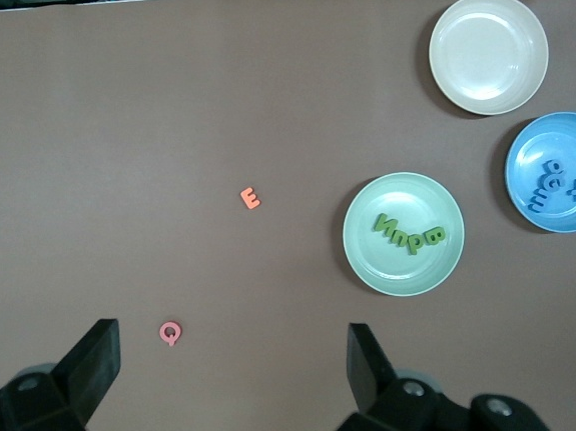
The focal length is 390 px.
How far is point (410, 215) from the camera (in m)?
0.638
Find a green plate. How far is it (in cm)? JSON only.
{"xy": [401, 271], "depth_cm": 63.4}
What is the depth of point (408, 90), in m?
0.644
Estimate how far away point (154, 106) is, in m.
0.627
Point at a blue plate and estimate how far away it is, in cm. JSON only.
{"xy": [526, 146], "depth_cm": 64.1}
